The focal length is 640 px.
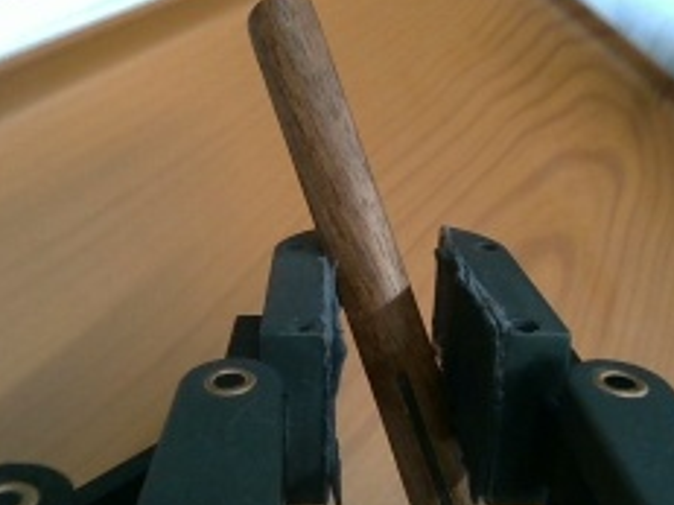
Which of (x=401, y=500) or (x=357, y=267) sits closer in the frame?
(x=357, y=267)

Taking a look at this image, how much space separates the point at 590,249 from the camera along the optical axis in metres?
0.229

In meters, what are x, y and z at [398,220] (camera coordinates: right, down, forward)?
(0.019, -0.010, 0.193)

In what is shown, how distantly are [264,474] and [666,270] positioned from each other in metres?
0.230

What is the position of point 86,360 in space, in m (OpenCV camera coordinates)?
(-0.051, 0.022, 0.129)

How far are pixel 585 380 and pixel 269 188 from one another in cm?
12.0

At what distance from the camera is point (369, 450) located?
0.147 metres

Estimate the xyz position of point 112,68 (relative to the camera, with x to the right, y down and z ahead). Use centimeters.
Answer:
(-6.2, -5.1, 17.3)

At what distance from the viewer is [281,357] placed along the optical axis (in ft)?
0.250

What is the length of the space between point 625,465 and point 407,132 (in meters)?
0.171

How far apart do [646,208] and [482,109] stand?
0.268ft

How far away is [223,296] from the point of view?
0.496 feet

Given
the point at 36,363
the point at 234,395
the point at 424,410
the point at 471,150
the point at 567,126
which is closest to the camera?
the point at 234,395

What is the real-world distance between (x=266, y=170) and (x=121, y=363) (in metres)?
0.071

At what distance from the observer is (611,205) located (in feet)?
0.824

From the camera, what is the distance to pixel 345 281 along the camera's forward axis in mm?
93

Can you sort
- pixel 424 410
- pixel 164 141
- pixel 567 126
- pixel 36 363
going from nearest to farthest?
1. pixel 424 410
2. pixel 36 363
3. pixel 164 141
4. pixel 567 126

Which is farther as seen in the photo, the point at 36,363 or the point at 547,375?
the point at 36,363

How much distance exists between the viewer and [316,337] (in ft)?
0.249

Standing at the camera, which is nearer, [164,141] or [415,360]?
[415,360]

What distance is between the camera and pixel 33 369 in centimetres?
12.3

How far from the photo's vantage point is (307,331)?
0.252 feet

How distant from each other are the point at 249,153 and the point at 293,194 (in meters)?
0.017
